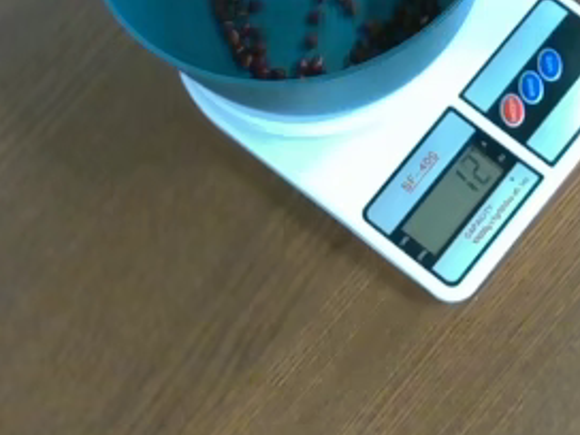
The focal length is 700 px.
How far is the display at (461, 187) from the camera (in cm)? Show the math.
Physical span ~ 5.2 cm
Edge pixels: (418, 241), (488, 155)
Span in the image = sqrt((488 - 418)**2 + (241 - 155)**2) = 111 px
Depth = focal length * physical span / span in the image = 700 * 5.2 / 111 = 32.8 cm
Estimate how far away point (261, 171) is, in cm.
35.4
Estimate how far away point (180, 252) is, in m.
0.350
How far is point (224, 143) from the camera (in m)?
0.360
